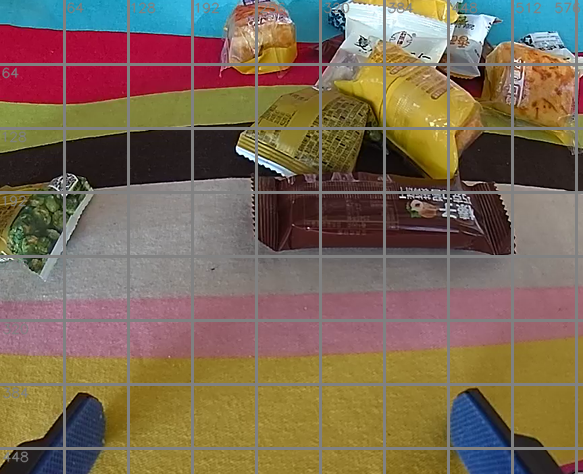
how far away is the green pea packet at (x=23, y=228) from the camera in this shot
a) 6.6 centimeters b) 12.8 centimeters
b) 12.8 centimeters
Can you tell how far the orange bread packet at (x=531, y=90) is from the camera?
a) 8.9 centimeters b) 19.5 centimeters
b) 19.5 centimeters
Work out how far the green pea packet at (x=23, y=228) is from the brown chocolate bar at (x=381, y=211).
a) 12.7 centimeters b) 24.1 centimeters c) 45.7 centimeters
a) 12.7 centimeters
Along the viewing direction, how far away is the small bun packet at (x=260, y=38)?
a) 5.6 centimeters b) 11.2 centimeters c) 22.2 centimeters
c) 22.2 centimeters
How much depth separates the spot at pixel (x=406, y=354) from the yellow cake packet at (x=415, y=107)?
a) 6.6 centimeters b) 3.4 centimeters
b) 3.4 centimeters
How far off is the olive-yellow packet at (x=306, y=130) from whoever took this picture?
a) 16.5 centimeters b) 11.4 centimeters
a) 16.5 centimeters
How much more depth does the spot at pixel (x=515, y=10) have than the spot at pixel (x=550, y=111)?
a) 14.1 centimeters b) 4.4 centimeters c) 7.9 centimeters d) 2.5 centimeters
c) 7.9 centimeters
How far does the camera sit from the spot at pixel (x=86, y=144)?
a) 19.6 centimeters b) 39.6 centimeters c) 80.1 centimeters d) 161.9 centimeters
a) 19.6 centimeters
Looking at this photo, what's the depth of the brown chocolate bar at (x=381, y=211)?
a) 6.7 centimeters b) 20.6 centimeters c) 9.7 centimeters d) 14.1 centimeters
d) 14.1 centimeters
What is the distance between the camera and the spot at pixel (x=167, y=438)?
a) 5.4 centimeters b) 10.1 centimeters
b) 10.1 centimeters
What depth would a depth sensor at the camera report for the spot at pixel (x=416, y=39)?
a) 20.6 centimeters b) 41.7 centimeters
a) 20.6 centimeters
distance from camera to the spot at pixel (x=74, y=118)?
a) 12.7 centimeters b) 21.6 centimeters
b) 21.6 centimeters
